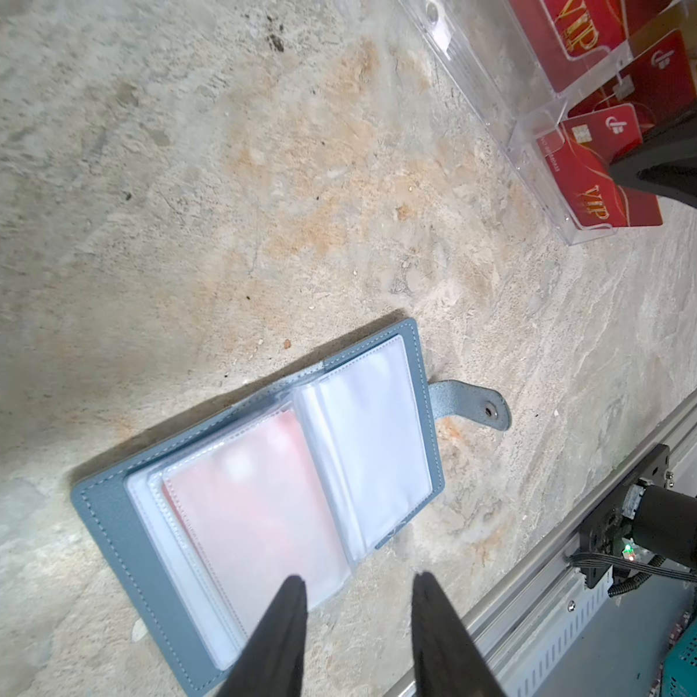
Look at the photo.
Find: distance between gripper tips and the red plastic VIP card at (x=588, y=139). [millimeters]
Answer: 263
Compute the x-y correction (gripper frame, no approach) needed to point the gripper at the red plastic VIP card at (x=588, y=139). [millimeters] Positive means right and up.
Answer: (140, 100)
